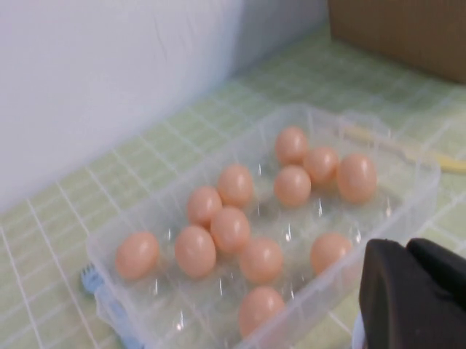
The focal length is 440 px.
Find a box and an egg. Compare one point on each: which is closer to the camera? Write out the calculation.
Box: pixel (419, 33), depth ≈ 65.3 cm
Egg: pixel (136, 256), depth ≈ 47.2 cm
Depths: 47.2 < 65.3
Closer: egg
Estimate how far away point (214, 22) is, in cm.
75.2
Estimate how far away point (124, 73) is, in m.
0.691
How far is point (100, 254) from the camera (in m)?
0.481
